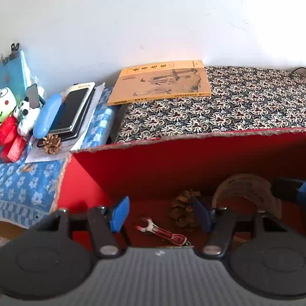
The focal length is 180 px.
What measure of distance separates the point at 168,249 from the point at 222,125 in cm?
29.7

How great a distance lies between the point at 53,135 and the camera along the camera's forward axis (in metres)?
0.369

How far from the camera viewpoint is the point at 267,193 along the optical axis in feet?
0.563

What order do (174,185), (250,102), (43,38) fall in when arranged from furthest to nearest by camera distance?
(43,38), (250,102), (174,185)

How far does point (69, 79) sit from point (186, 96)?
437 mm

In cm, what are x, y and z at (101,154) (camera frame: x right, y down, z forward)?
(-4.9, 0.1, 16.3)

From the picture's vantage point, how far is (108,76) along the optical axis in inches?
21.12

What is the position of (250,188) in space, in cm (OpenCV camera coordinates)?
(12.3, 4.6, 19.5)

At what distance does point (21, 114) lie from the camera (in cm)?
38.7

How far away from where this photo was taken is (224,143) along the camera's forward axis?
0.480 feet

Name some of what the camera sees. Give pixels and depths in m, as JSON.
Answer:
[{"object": "yellow book", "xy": [162, 82], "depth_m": 0.417}, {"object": "pine cone", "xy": [182, 208], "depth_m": 0.193}, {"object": "red box", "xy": [214, 155], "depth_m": 0.160}]

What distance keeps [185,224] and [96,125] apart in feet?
1.015

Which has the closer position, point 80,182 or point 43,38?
point 80,182

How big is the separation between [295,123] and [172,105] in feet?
0.917

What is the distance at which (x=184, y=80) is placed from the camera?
0.406m

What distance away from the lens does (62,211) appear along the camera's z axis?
0.283 feet

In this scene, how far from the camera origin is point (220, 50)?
42.3 cm

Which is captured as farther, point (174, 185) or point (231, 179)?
point (174, 185)
